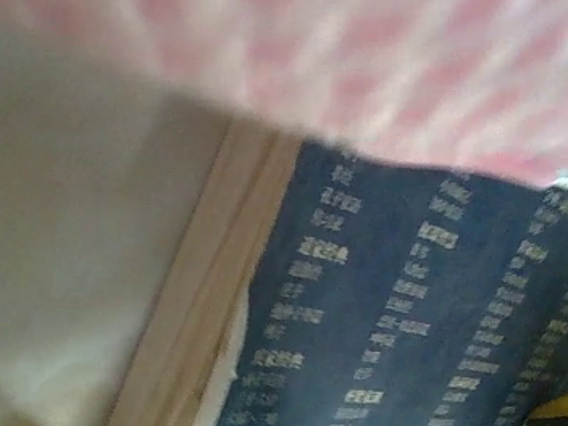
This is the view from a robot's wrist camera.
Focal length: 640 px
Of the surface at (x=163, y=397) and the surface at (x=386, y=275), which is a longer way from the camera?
Given the surface at (x=163, y=397) and the surface at (x=386, y=275), the farther one from the lens is the surface at (x=386, y=275).
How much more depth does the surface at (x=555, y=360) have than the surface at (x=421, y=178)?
Relative to the surface at (x=421, y=178), the surface at (x=555, y=360) is further back by 2.3 inches.
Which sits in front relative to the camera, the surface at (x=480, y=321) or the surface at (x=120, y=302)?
Comparing the surface at (x=480, y=321) and the surface at (x=120, y=302), the smaller distance from the camera belongs to the surface at (x=120, y=302).
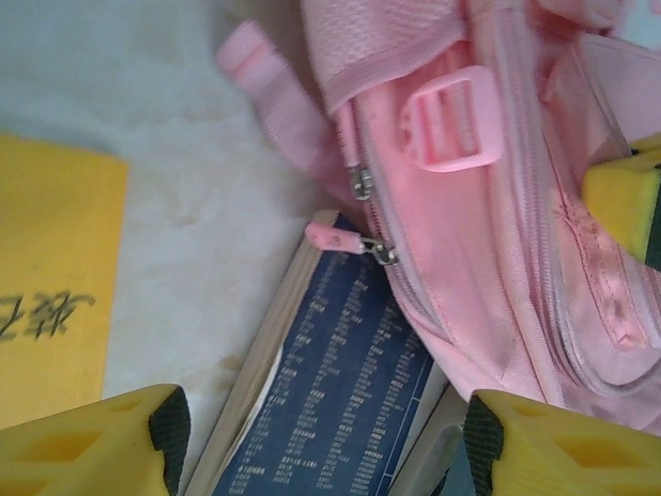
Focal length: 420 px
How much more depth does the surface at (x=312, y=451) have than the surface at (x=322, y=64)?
Relative to the surface at (x=322, y=64), the surface at (x=312, y=451) is further back by 2.2 inches.
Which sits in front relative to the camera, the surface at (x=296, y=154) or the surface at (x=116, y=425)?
Comparing the surface at (x=296, y=154) and the surface at (x=116, y=425), the smaller distance from the camera belongs to the surface at (x=116, y=425).
